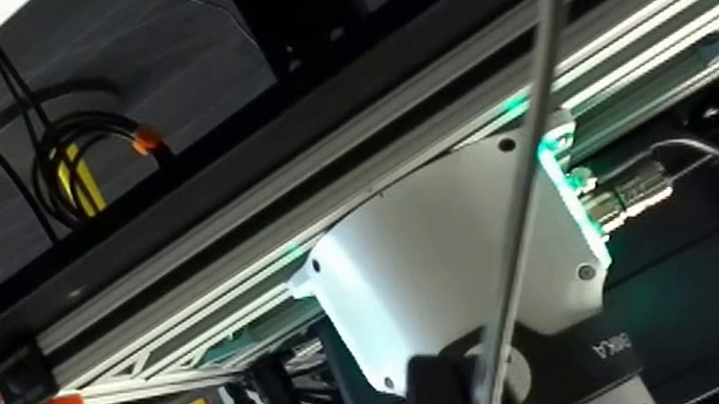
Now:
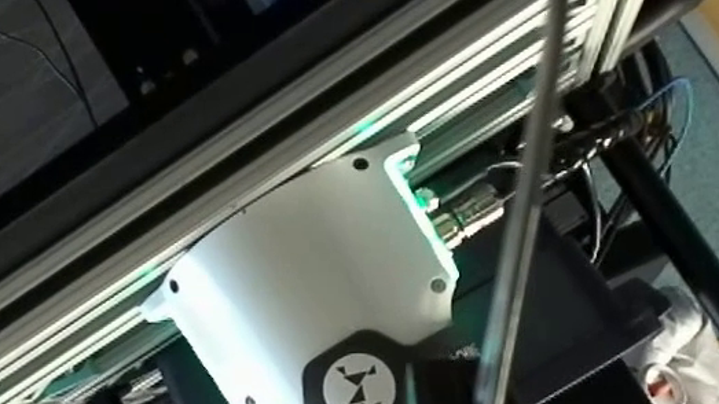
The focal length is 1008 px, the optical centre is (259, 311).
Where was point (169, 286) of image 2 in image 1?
[312, 265]
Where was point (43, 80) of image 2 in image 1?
[244, 35]
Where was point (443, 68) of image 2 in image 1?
[594, 45]
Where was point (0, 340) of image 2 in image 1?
[152, 311]
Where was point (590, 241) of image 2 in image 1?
out of view
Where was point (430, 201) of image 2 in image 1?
[587, 181]
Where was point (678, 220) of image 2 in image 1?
out of view
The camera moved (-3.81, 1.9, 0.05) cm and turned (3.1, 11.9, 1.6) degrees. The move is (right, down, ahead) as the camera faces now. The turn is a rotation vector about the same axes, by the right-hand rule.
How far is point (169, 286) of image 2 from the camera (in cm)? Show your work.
In image 1: (312, 265)
Lens distortion: small
Without the rotation = (312, 265) rotated by (-3.1, -11.9, -1.6) degrees = (101, 321)
Shift in x = 101 - 169 = -68 px
Pixels from centre = 101 - 259 = -158 px
Depth = (focal length · move right - pixels from centre · move ahead) / shift = (1008 · (-3.81) - (-158) · 0.05) / (-68) = (-3840.48 - (-7.9)) / (-68) = -3832.58 / (-68) = 56.4 cm
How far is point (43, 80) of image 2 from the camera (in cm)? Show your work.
In image 1: (244, 35)
Lens distortion: small
Without the rotation = (244, 35) rotated by (-3.1, -11.9, -1.6) degrees = (25, 90)
Shift in x = 25 - 43 = -18 px
Pixels from centre = 25 - 259 = -234 px
Depth = (focal length · move right - pixels from centre · move ahead) / shift = (1008 · (-3.81) - (-234) · 0.05) / (-18) = (-3840.48 - (-11.7)) / (-18) = -3828.78 / (-18) = 212.7 cm
